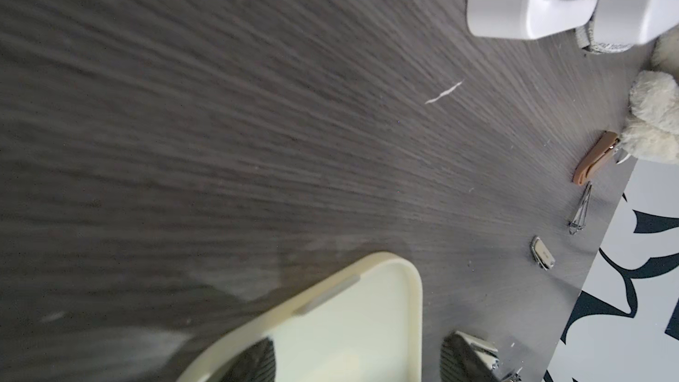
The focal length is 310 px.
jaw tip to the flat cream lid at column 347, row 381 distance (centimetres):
3.7
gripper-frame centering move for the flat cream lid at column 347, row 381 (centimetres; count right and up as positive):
(-0.1, -3.4)
